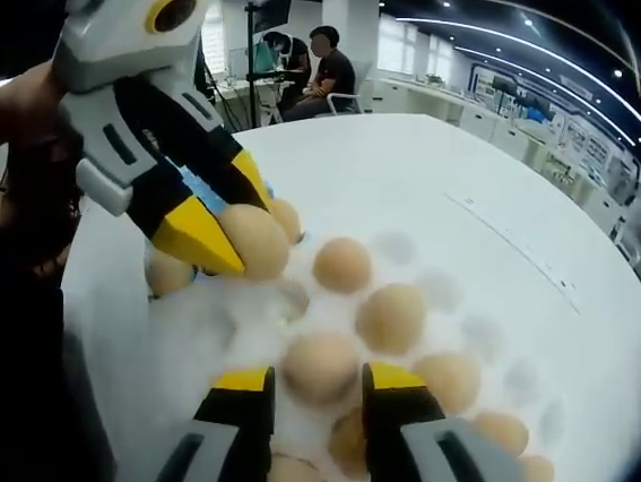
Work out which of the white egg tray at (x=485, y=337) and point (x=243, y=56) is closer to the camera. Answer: white egg tray at (x=485, y=337)
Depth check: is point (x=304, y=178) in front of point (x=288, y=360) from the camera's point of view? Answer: Nope
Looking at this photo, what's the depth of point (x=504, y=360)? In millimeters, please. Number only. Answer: 114
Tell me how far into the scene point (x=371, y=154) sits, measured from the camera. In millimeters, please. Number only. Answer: 429
